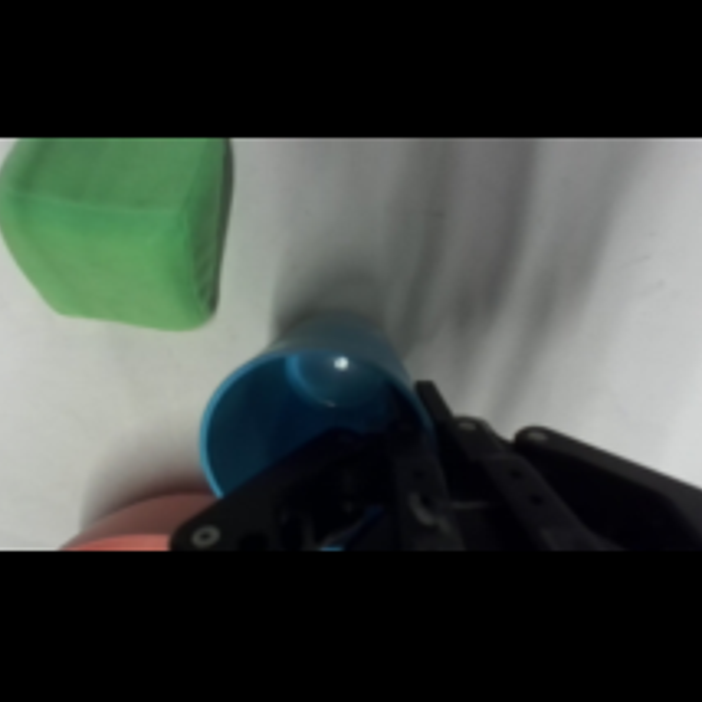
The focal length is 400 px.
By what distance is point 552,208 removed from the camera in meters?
0.19

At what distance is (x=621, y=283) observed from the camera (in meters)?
0.20

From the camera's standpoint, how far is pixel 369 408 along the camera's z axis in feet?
0.66

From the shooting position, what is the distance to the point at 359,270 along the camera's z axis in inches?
7.77

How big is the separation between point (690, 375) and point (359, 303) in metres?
0.18

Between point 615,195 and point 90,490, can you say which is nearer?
point 615,195

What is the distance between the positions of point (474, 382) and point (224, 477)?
139 millimetres

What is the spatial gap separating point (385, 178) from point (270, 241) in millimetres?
62

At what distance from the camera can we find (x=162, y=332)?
0.21 meters

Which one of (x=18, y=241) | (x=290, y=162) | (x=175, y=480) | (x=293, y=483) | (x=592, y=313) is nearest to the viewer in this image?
(x=293, y=483)

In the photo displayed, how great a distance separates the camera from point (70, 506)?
9.35 inches

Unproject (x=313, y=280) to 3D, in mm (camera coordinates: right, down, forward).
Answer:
(-19, -35, 199)

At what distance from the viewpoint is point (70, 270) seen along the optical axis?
6.30 inches

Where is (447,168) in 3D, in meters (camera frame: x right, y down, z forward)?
(0.045, -0.085, 0.184)

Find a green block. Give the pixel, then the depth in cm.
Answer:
(116, 227), 14.8 cm

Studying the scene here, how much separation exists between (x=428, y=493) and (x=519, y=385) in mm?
153

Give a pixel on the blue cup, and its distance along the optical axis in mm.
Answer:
(300,411), 191 mm

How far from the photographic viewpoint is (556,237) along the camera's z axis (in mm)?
194

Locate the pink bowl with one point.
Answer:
(129, 536)

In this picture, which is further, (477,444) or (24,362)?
(24,362)
